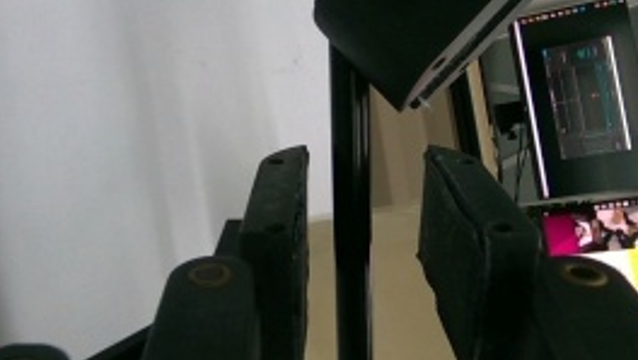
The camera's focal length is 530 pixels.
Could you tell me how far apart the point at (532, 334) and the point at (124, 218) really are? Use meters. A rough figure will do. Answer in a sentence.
They're about 0.12 meters apart.
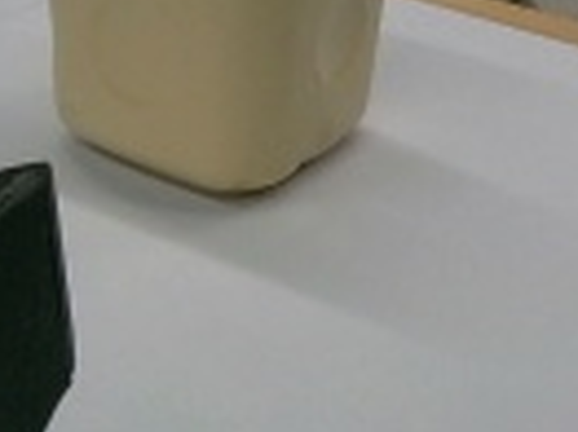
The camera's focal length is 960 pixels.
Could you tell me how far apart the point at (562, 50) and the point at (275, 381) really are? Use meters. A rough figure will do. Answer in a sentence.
They're about 0.26 meters apart.
